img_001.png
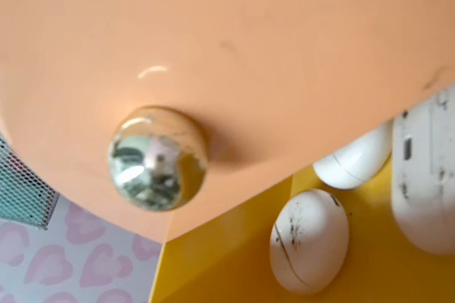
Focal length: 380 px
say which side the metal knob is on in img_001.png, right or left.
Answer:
left
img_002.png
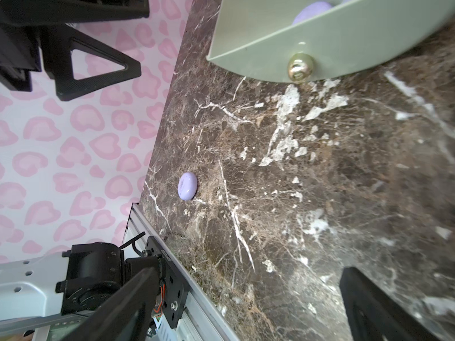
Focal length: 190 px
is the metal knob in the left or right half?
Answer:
right
